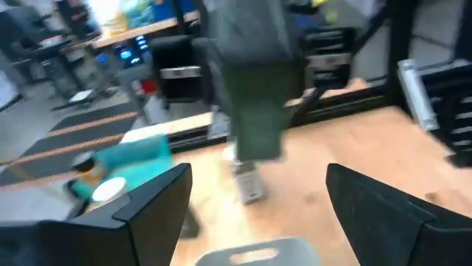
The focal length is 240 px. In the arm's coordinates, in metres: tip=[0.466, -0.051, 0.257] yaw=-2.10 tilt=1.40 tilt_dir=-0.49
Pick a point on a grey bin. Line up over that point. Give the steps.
Grey bin: pixel (296, 253)
Where the gripper would land: below the picture
Offset right in the picture ~ 0.008 m
Offset up in the picture ~ 0.085 m
Picture right, in the arm's axes = (cos(yaw), sin(yaw)) = (cos(-2.10), sin(-2.10)) = (-0.505, -0.863)
Picture up, in the arm's axes = (-sin(yaw), cos(yaw)) = (0.863, -0.505)
Move = offset right * picture right + offset up * picture up = 0.008 * (-0.505, -0.863) + 0.085 * (0.863, -0.505) = (0.069, -0.050) m
New position = tip + move = (0.466, -0.051) + (0.069, -0.050) = (0.535, -0.101) m
Length of the move = sqrt(0.069**2 + (-0.050)**2) = 0.085 m
Lined up before moving (within 0.02 m)? 0.085 >= 0.02, so no
